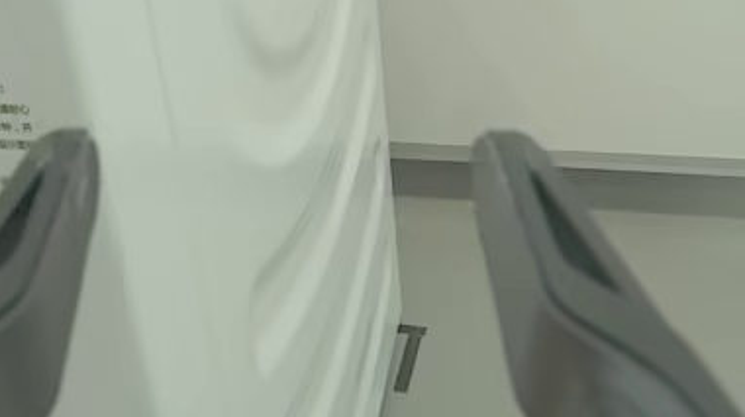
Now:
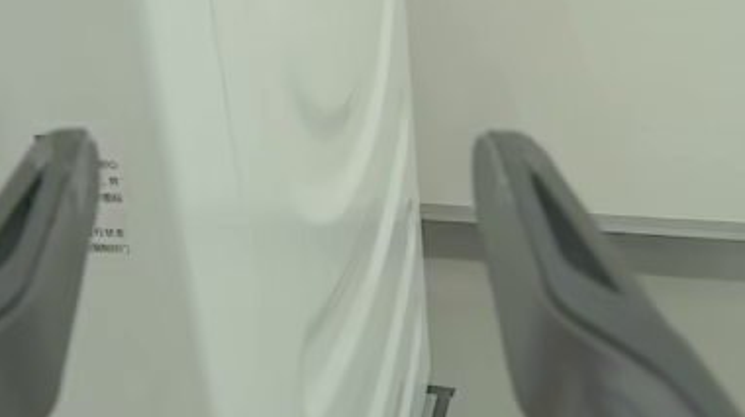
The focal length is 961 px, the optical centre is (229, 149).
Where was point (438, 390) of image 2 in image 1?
[409, 329]
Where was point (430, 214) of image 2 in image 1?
[401, 153]
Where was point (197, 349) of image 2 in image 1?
[125, 303]
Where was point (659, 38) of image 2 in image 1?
out of view
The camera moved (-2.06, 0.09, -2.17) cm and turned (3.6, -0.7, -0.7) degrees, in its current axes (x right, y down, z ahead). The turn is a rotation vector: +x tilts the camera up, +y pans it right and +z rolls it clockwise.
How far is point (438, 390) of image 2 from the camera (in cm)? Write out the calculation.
Match in image 1: (409, 329)
Lens distortion: small
With the camera's turn undone = (409, 329) rotated by (-3.6, 0.7, 0.7) degrees = (421, 395)
Shift in x = 421 − 438 = -17 px
Pixels from centre = 421 − 229 = 192 px
Depth = (focal length × move right − pixels from centre × move ahead) ÷ shift = (961 × (-2.06) − 192 × (-2.17)) ÷ (-17) = (-1979.66 − (-416.64)) ÷ (-17) = -1563.02 ÷ (-17) = 91.9 cm
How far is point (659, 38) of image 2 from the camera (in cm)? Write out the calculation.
Match in image 1: out of view, so can't triangulate
Depth ≈ 91.5 cm
